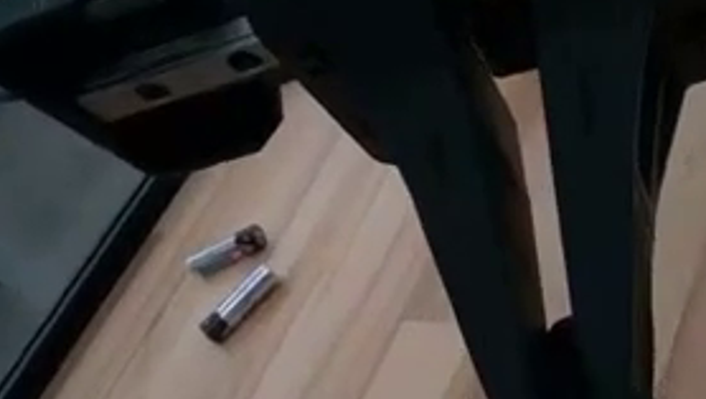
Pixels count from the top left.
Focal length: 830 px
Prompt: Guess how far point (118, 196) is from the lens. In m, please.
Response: Its depth is about 2.62 m.

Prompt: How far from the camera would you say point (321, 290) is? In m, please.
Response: Estimated at 0.44 m.

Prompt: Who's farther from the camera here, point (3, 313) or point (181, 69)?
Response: Point (3, 313).

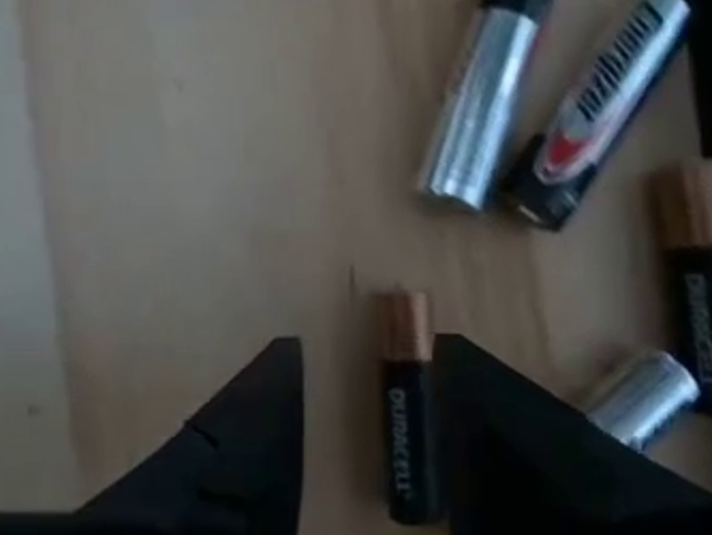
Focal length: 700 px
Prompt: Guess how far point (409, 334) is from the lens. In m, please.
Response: Its depth is about 0.13 m.

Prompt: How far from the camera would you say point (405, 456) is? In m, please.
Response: Estimated at 0.13 m.

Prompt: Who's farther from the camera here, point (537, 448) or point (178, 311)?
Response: Point (178, 311).

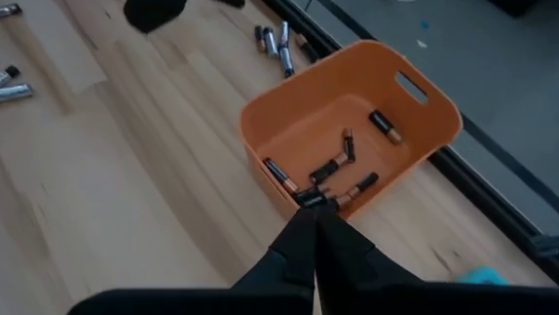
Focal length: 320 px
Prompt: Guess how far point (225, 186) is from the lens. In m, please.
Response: Its depth is about 0.34 m.

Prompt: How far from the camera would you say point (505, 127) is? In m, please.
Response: Estimated at 1.55 m.

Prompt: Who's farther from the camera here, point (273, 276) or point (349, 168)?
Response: Point (349, 168).

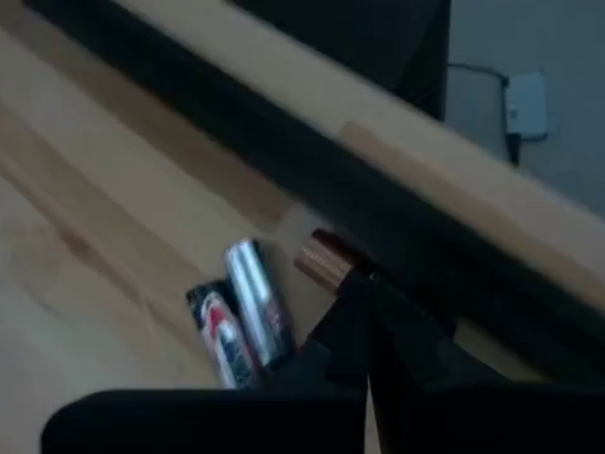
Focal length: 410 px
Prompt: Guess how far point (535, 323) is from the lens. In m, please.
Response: Its depth is about 0.09 m.

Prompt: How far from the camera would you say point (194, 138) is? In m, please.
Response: Estimated at 0.14 m.

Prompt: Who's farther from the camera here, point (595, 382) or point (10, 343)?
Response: Point (10, 343).

